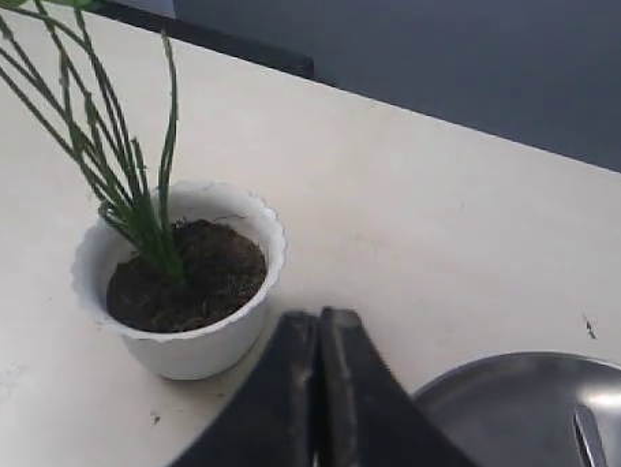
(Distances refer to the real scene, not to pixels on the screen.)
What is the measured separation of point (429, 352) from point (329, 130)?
251 mm

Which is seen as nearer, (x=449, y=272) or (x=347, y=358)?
(x=347, y=358)

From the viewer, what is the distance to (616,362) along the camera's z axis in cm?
45.1

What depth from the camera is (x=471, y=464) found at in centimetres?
7.4

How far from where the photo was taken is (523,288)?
49.4cm

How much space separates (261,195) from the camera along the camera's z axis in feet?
1.841

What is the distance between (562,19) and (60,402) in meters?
0.663

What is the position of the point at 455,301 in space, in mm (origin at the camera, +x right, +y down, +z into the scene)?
(104, 48, 486)

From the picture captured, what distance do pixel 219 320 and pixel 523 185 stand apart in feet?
0.972

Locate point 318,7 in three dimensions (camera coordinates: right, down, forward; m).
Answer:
(0.012, -0.324, 0.945)

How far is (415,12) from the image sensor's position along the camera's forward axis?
2.832 ft

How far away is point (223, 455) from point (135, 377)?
0.390 meters

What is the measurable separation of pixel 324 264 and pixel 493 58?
0.476 m

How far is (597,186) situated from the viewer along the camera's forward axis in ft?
1.865

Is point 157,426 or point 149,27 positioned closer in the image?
point 157,426

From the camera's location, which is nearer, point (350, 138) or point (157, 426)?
point (157, 426)

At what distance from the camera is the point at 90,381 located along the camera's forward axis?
44.4cm

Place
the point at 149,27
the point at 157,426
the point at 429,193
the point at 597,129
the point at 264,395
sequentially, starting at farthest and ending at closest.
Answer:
the point at 149,27
the point at 597,129
the point at 429,193
the point at 157,426
the point at 264,395

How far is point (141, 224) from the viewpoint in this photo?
1.277ft

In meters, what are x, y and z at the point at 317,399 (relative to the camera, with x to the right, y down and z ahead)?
(0.001, 0.023, 0.096)

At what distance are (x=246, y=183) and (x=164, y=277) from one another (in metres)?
0.170

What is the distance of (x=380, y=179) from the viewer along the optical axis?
575mm

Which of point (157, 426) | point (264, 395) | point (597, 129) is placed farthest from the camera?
point (597, 129)
